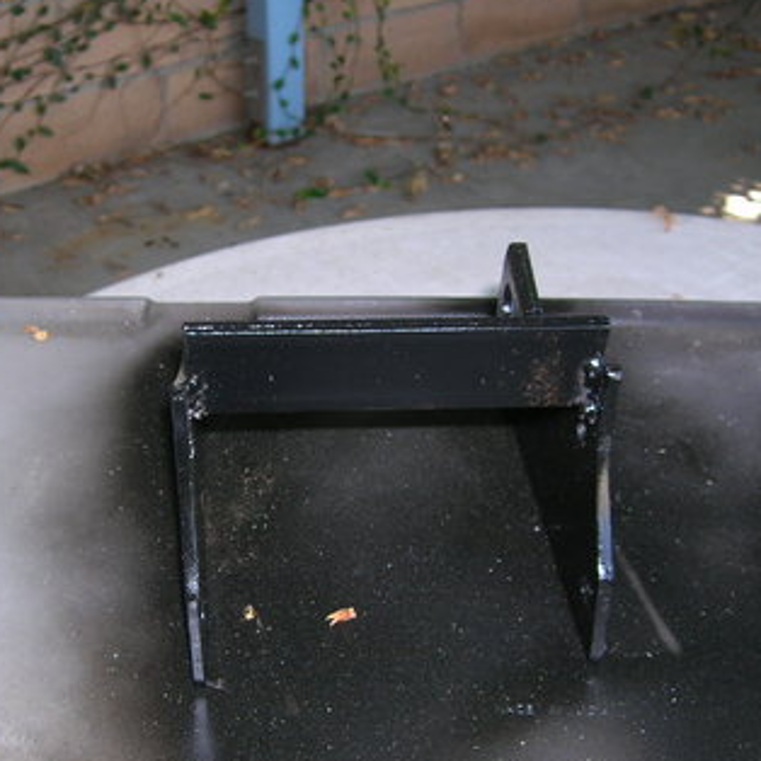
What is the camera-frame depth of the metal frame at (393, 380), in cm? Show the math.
Opposite edges: (171, 456), (610, 456)
True size across the line of sight ≈ 16.7 cm
Size in pixels = 610 − 171 = 439 px
Focal length ≈ 1350 px
Depth = focal length × true size ÷ size in pixels = 1350 × 16.7 ÷ 439 = 51.4 cm
